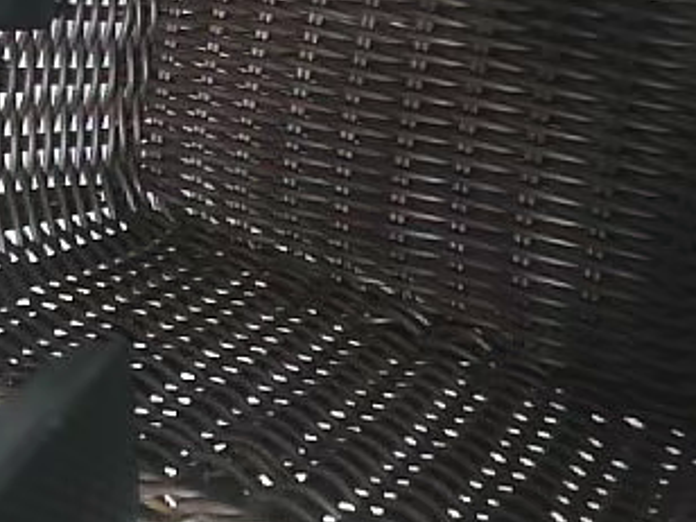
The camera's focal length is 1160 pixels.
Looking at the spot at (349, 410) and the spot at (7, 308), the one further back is the spot at (7, 308).
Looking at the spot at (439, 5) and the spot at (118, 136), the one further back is the spot at (118, 136).
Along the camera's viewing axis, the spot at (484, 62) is 13 inches out.
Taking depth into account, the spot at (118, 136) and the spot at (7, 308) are 3 inches apart.
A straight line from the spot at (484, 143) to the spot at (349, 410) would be 3 inches long.
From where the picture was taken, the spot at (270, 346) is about 13 inches away.
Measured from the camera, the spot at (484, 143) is 13 inches away.
